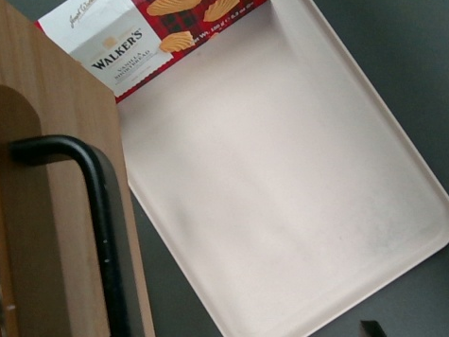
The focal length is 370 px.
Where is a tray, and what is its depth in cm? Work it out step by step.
Location: (290, 197)
Edge pixels: (191, 53), (359, 301)
Size in pixels = √((359 − 191)² + (301 − 53)²) = 300 px
Physical size ≈ 31.7 cm
Depth = focal length × physical size / size in pixels = 370 × 31.7 / 300 = 39.1 cm
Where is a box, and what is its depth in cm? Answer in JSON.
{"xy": [129, 26], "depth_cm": 30.9}
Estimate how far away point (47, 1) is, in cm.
40.6
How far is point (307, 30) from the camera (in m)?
0.387
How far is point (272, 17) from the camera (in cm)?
38.9
